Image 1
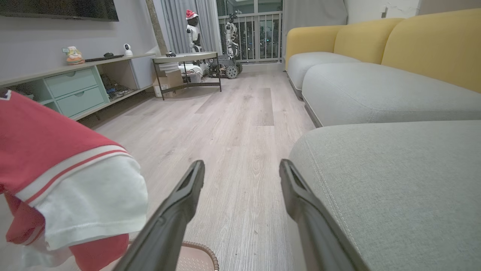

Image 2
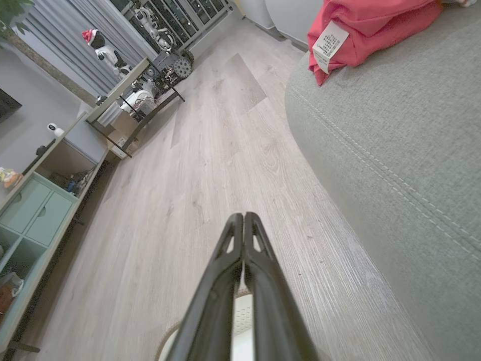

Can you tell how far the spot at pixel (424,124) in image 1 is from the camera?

Approximately 48 centimetres.

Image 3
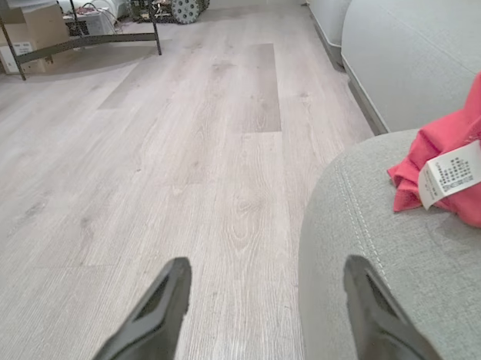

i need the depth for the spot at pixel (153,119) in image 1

Approximately 171 centimetres.

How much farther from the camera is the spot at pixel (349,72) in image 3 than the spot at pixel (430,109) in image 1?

87 centimetres.

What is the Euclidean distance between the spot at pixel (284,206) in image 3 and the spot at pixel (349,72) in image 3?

Approximately 79 centimetres.

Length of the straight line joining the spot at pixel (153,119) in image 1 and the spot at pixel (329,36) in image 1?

Approximately 244 centimetres.

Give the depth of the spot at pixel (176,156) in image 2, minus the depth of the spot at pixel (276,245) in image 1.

100 centimetres.

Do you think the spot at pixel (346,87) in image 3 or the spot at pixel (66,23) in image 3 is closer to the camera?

The spot at pixel (346,87) in image 3.

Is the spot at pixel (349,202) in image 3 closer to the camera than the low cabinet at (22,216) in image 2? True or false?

True.

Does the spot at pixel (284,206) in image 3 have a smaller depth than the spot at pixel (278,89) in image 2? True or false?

True.

